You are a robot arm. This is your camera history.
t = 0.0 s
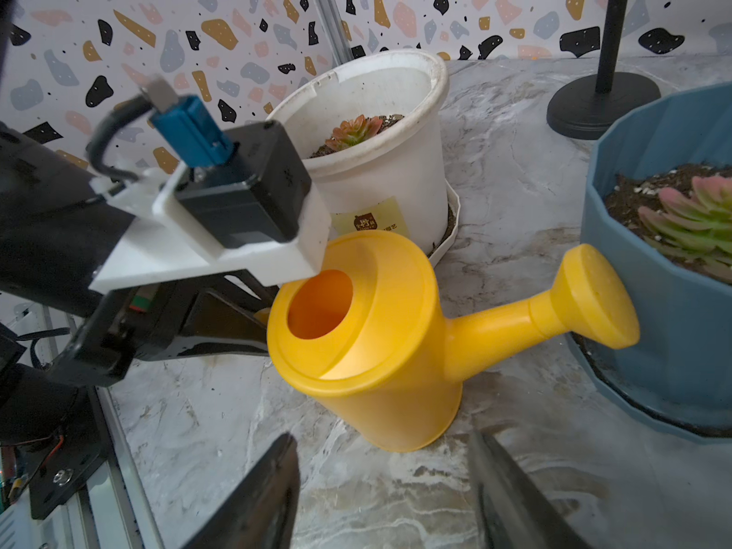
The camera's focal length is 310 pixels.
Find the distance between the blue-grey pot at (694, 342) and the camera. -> 12.1 centimetres.
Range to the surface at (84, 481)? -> 30.6 centimetres.
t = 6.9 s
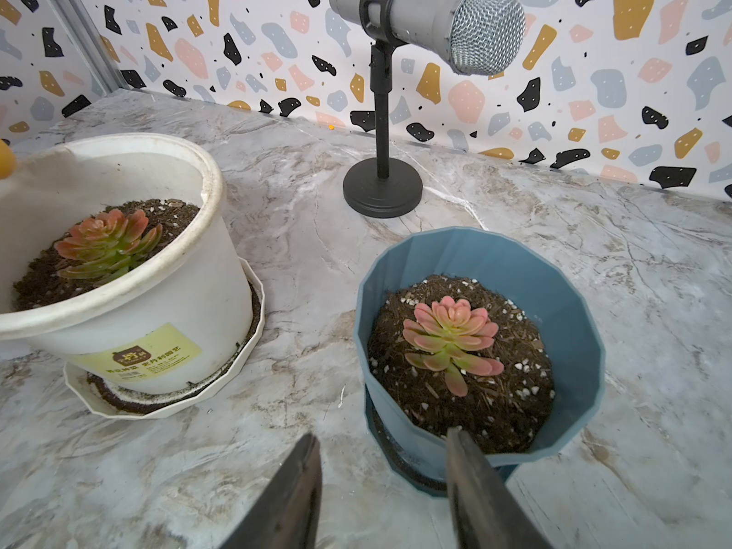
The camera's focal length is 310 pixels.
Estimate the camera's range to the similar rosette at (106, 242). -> 22.7 centimetres.
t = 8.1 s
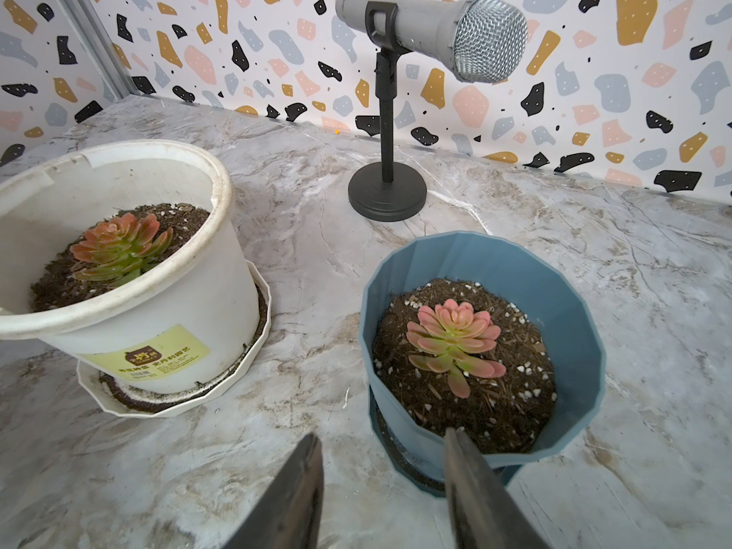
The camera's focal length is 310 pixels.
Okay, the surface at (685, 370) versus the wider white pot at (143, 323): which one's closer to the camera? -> The wider white pot at (143, 323).
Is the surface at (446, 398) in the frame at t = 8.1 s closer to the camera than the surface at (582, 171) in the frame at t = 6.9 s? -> Yes.
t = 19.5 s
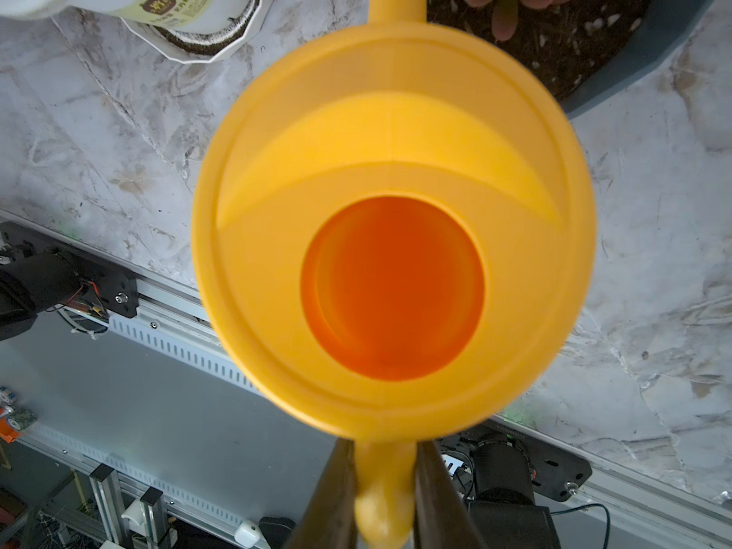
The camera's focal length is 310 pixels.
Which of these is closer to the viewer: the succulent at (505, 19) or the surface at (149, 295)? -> The succulent at (505, 19).
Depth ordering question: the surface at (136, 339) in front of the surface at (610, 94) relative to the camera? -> No.
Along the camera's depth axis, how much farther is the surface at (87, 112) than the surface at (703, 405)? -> 6.6 centimetres.
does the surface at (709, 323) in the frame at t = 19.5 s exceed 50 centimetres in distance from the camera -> No.
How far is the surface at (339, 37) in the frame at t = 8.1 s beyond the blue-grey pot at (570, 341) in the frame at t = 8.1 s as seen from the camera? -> 28.9 centimetres.
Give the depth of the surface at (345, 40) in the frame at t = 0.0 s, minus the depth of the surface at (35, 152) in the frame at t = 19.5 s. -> 33.6 centimetres.
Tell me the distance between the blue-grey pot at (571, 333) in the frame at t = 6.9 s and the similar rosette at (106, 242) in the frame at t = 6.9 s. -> 31.5 centimetres.
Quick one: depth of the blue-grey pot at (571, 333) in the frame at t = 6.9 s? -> 18.1 centimetres.
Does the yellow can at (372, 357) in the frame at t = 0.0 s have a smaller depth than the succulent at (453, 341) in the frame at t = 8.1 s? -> Yes.
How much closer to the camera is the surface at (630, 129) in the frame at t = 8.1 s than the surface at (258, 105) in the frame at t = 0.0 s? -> 26.0 centimetres.
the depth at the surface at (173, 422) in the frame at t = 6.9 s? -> 26.5 centimetres.
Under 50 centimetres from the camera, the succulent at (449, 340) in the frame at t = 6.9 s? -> Yes.
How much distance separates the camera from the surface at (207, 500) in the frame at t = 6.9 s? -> 23.2 centimetres.
